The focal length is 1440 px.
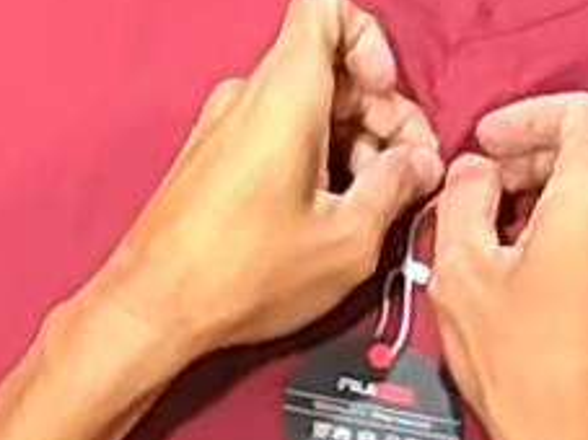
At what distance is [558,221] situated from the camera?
45.9cm

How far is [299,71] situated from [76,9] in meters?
0.123

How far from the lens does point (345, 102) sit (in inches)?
20.22

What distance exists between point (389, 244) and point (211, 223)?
0.085 meters

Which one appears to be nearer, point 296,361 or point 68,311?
point 68,311

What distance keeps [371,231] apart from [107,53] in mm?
147

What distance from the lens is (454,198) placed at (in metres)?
0.500

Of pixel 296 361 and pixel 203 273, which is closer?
pixel 203 273

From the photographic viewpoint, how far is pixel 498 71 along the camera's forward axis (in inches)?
20.94

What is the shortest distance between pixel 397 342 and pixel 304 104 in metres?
0.092

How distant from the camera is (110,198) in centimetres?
54.8

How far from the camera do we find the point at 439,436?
1.604ft

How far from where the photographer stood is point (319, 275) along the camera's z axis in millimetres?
462

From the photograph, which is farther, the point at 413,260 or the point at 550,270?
the point at 413,260

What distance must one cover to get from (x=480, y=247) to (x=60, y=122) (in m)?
0.172

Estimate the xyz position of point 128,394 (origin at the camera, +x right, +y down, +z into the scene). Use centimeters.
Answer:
(-5.0, 5.3, 43.2)

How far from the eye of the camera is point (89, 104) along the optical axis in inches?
21.80

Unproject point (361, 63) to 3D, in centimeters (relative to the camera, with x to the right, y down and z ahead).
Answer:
(2.3, -5.4, 50.5)

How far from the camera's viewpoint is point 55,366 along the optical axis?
0.434 m

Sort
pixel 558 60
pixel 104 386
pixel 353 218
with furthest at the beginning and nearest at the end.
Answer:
pixel 558 60
pixel 353 218
pixel 104 386

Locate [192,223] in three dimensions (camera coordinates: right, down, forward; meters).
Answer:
(-0.032, 0.001, 0.452)

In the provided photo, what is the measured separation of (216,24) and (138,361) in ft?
0.595

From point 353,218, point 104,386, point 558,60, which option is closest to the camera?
point 104,386
